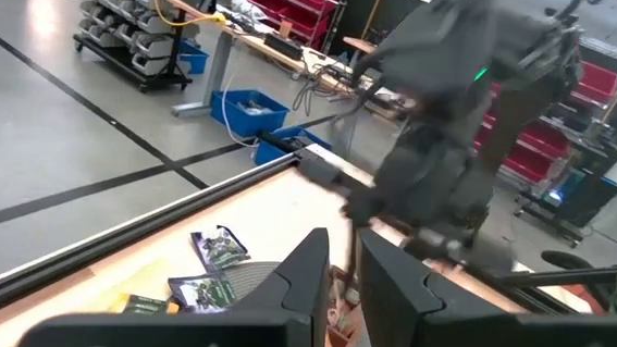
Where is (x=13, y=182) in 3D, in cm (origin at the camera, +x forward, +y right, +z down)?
(161.4, -135.4, 4.0)

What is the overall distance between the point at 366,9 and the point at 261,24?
2528 mm

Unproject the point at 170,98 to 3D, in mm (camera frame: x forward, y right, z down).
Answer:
(2983, -1160, -629)

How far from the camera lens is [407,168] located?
0.890ft

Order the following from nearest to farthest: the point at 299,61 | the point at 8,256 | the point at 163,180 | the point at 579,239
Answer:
the point at 8,256
the point at 163,180
the point at 299,61
the point at 579,239

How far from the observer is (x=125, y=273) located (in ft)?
1.39

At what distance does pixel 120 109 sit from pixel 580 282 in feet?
8.98

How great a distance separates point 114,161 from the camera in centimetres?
200.7

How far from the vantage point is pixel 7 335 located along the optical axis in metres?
0.32

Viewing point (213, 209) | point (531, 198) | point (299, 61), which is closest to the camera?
point (213, 209)

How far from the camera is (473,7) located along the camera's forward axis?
0.22m

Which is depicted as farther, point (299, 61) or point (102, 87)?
point (102, 87)

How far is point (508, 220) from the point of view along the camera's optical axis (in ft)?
10.86

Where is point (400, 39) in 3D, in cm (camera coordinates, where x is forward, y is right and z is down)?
(22.7, 5.9, -8.5)

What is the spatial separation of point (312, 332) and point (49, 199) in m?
1.95

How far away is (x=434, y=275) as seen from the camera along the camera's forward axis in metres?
0.07

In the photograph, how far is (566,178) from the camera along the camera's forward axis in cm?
352.5

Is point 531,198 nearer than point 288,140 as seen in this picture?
No

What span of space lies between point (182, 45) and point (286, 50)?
158.7cm

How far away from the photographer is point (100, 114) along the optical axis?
2.37 meters

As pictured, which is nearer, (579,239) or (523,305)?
(523,305)

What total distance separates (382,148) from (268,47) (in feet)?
6.30

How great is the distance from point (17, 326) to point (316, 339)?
1.311ft
